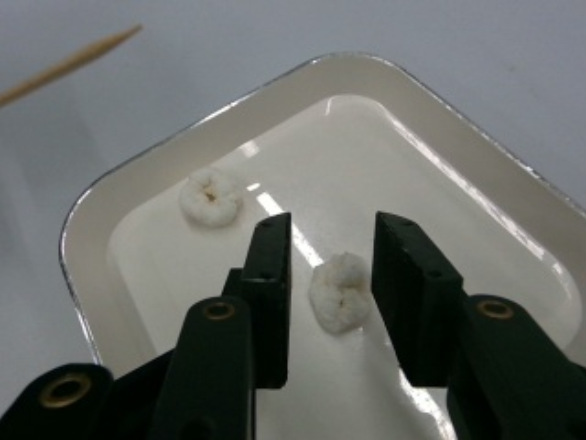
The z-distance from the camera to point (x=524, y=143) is 16.0cm.
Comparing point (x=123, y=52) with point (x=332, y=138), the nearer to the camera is point (x=332, y=138).
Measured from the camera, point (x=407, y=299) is 7.9cm away.
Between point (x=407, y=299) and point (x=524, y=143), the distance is 11.8cm.
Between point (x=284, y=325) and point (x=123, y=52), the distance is 21.0cm.
